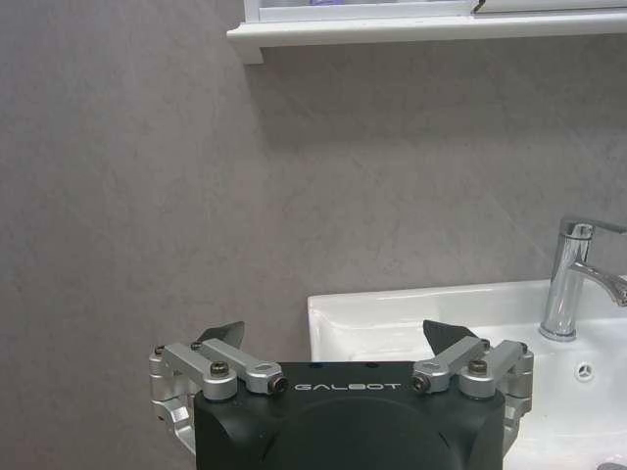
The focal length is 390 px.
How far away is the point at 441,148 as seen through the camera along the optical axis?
1.963 ft

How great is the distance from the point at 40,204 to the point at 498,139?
720 mm

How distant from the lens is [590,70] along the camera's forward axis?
581 millimetres

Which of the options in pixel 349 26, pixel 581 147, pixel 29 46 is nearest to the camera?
pixel 349 26

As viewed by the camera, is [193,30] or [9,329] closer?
[193,30]

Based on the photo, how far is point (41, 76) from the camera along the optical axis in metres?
0.56

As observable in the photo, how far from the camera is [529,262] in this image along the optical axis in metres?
0.65

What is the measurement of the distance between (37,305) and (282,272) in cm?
41.0

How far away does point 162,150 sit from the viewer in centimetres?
58.4

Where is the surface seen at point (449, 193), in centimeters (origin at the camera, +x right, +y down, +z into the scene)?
(21.4, -7.4, 61.6)

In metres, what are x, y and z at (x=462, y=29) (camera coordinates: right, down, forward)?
(0.175, -0.249, 0.455)

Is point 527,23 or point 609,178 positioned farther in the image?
point 609,178

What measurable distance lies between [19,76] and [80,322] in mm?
387

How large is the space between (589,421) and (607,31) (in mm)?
529

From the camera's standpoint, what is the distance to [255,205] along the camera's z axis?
23.96 inches

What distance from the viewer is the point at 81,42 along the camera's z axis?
1.791 feet

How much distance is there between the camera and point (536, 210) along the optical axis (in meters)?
0.63

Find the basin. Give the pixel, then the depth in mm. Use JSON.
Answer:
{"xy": [392, 317], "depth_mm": 621}
